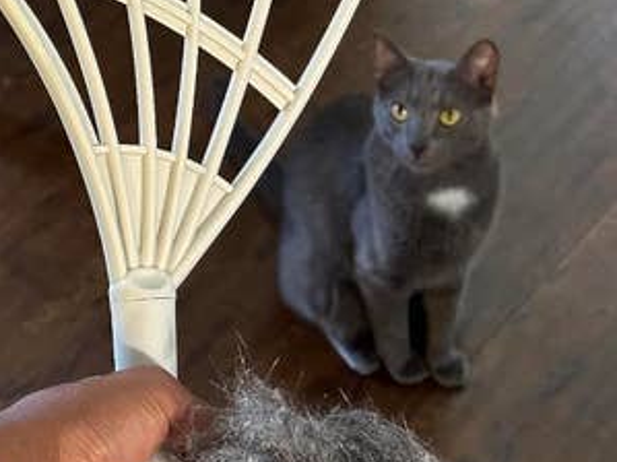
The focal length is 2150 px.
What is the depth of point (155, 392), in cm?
154.0
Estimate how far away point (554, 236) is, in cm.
242.9
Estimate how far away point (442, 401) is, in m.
2.27
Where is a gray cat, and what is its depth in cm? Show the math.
Location: (393, 213)
Endpoints: (364, 374), (421, 60)
Apparent size = √((421 - 364)² + (374 - 60)²) = 319 px
Actual size ≈ 32.2 cm
Depth = focal length × actual size / apparent size = 2150 × 32.2 / 319 = 217.0 cm
